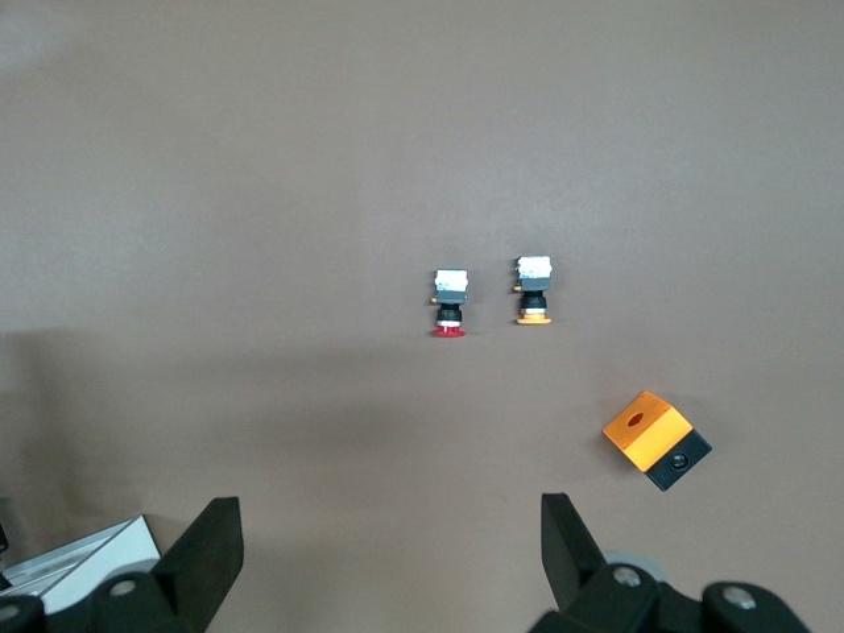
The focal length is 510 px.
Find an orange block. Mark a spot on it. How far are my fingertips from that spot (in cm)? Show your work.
Where the fingertips would meet: at (391, 504), depth: about 16.4 cm
Orange block: at (649, 427), depth: about 53.8 cm
Forward = object depth - fingertip depth = 53.8 - 16.4 = 37.4 cm
Right of the fingertips: about 24.8 cm
Down from the fingertips: about 5.6 cm
Straight-line distance = sqrt(forward^2 + right^2 + down^2) = sqrt(37.4^2 + 24.8^2 + 5.6^2) = 45.2 cm
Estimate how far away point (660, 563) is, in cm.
62.8
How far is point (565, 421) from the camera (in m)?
0.614
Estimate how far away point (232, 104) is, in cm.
59.2
